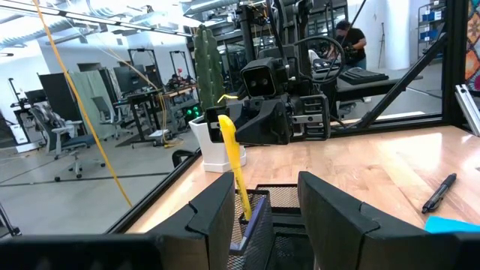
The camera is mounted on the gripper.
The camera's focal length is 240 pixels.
Input: Along the camera's left-right direction, which way would the black pen at [430, 205] have to move to get farther from the yellow pen at [227, 127]: left or right?
Output: right
Input: When the yellow pen at [227, 127] is pulled away from the black pen at [430, 205], which side of the yellow pen at [227, 127] goes first, left or right?
Output: left
